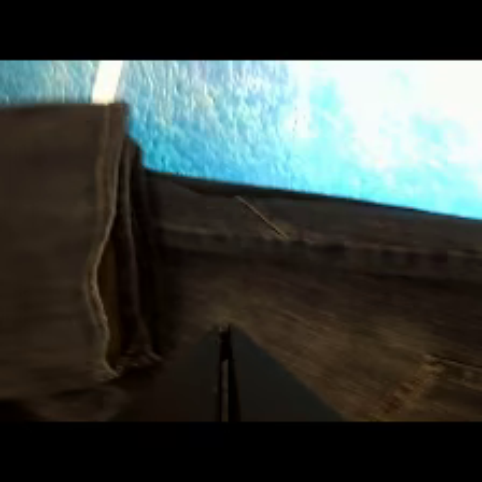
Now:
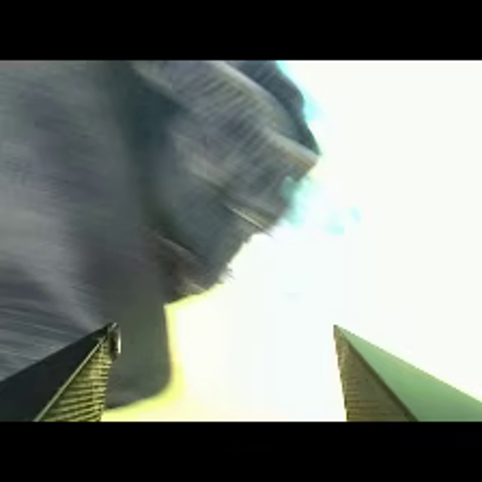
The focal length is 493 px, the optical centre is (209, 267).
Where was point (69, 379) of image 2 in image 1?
on the gripper
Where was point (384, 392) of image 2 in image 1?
on the gripper
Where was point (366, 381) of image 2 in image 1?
on the gripper
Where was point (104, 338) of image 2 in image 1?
on the gripper
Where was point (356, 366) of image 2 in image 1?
on the gripper
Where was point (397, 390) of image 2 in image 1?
on the gripper
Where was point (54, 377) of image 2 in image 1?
on the gripper
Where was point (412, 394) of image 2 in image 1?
on the gripper
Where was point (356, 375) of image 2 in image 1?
on the gripper
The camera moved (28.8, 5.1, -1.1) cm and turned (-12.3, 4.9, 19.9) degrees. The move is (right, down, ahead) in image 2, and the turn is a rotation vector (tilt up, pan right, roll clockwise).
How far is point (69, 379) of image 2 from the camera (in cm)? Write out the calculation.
In image 1: it moves with the camera, so can't triangulate
Estimated depth ~ 12.3 cm
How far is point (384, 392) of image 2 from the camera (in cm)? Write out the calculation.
In image 1: it moves with the camera, so can't triangulate
Estimated depth ~ 12.5 cm
